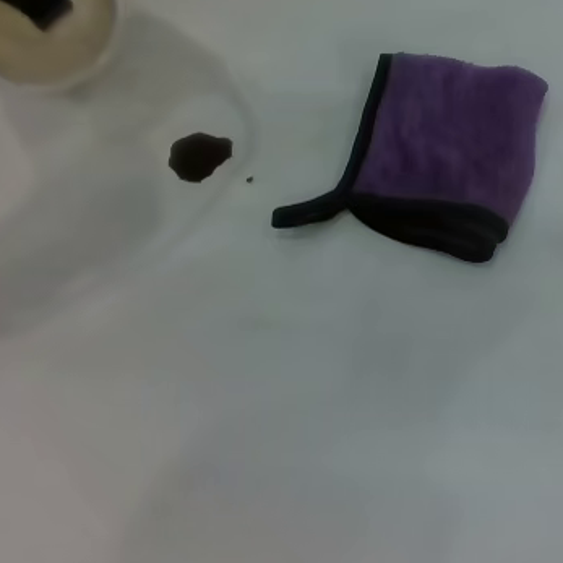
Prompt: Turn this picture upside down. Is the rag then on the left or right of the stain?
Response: left

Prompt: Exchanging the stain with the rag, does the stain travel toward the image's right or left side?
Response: right

